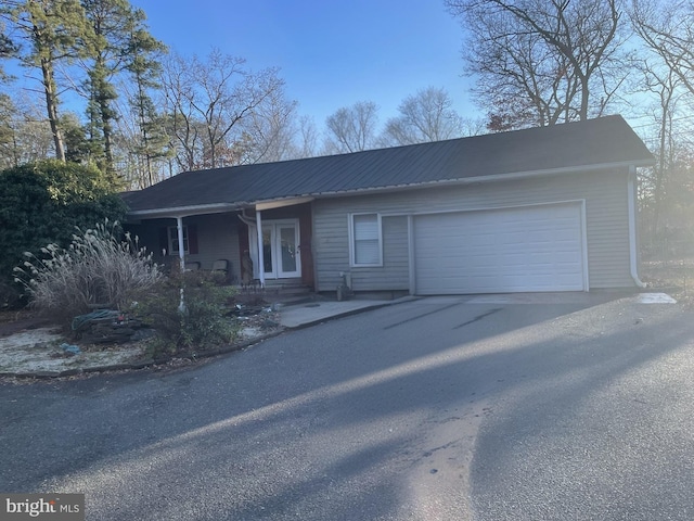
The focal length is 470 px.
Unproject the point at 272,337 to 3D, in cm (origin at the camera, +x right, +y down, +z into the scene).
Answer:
(-123, 126, 778)

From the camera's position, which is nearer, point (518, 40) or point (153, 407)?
point (153, 407)

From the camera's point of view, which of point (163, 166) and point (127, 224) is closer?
point (127, 224)

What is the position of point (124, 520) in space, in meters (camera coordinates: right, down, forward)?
(-1.31, 1.53, 2.76)

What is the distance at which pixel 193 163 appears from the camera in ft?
108

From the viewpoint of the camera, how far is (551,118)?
2539cm

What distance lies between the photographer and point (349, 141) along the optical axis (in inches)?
1690

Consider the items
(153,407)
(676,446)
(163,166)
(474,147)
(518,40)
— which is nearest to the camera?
(676,446)

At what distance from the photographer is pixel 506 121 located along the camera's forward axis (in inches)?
1049

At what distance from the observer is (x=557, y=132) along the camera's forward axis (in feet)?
44.4

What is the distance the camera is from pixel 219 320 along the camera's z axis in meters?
7.09

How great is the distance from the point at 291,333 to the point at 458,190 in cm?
616

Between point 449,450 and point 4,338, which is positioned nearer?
point 449,450

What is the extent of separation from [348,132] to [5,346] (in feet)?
125

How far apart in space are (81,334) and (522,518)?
7641 millimetres

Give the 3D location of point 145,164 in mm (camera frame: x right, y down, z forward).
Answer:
(-13222, -6308, 30906)

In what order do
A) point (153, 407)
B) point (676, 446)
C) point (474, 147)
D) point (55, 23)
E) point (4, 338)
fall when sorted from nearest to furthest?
point (676, 446) < point (153, 407) < point (4, 338) < point (474, 147) < point (55, 23)

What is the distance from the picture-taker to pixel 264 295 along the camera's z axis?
12.4 meters

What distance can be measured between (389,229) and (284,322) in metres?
4.94

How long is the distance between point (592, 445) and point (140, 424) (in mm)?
3816

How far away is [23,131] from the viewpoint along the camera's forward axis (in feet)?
72.4

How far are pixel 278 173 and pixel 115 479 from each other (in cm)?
1384

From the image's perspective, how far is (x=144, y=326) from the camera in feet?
26.2
